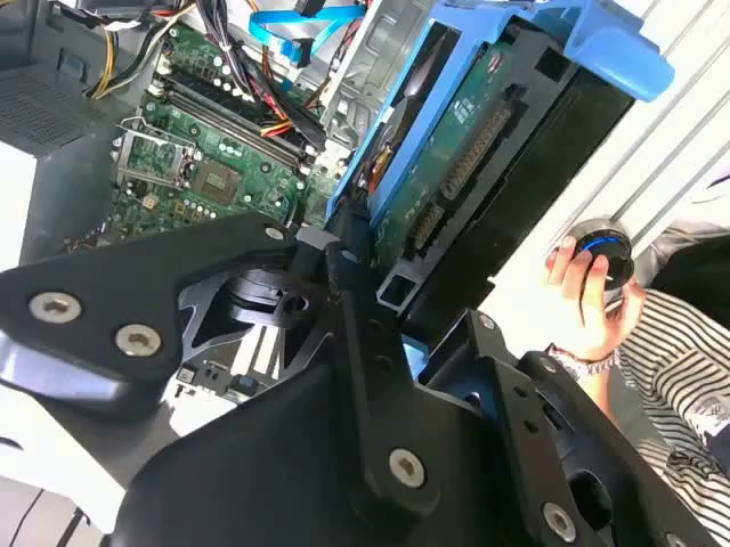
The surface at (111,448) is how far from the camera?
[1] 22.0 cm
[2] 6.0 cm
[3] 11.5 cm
2

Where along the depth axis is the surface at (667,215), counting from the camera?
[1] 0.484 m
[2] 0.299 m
1

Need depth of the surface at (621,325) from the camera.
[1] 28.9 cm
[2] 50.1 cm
2

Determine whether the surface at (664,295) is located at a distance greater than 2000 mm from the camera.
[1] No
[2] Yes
1

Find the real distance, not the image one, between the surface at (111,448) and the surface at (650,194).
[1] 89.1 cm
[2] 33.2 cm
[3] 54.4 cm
3

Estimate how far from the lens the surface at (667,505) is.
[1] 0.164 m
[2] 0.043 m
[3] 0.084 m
3

